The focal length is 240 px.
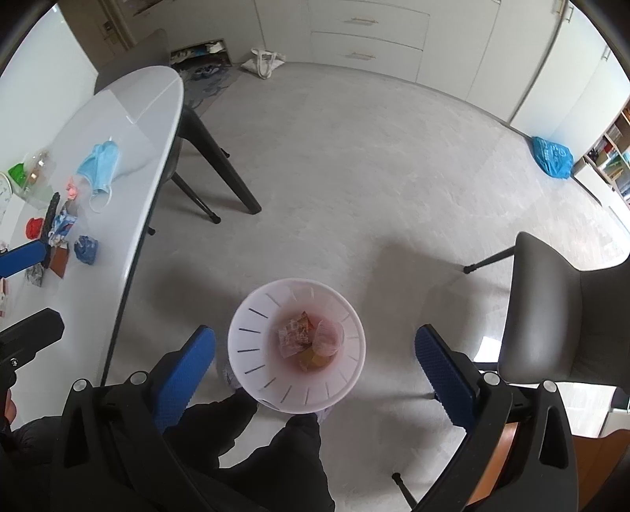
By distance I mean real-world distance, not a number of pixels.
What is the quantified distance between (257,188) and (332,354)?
86.1 cm

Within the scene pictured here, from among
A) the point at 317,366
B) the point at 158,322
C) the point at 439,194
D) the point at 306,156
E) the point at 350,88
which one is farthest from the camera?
the point at 350,88

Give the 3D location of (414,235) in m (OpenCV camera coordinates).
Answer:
(0.437, -0.104, 1.004)

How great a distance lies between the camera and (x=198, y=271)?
40.25 inches

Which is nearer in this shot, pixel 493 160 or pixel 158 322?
pixel 158 322

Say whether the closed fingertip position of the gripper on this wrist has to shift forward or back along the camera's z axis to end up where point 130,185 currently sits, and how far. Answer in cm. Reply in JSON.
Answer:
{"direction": "forward", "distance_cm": 14.6}

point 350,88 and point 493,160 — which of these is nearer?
point 493,160

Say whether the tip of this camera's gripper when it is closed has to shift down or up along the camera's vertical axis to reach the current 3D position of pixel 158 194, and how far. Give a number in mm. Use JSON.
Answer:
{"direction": "up", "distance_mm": 128}

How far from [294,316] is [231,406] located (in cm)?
39.1

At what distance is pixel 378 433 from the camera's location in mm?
766

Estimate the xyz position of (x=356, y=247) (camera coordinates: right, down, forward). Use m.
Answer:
(0.175, -0.049, 1.005)

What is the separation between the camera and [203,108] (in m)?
1.413

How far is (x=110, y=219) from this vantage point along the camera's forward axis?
0.261 m

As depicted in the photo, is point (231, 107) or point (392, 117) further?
point (231, 107)

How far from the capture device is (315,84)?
1.378m

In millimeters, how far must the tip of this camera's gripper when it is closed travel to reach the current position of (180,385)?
77

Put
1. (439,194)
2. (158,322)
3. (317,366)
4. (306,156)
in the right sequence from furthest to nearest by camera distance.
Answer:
(306,156)
(439,194)
(158,322)
(317,366)

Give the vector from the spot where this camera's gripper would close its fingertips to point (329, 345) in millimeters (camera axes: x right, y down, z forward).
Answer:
(38, 184, 470)

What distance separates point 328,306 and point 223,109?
5.180ft

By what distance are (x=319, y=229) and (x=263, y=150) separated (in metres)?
0.576

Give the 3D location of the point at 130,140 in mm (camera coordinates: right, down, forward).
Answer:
(-346, -224, 316)

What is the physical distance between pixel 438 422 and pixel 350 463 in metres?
0.404

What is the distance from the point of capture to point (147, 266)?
1050mm

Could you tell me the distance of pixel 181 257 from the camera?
1.049 m

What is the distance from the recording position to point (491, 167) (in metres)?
1.100

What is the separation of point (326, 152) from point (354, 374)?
1084 millimetres

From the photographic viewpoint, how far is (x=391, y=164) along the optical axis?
3.693 feet
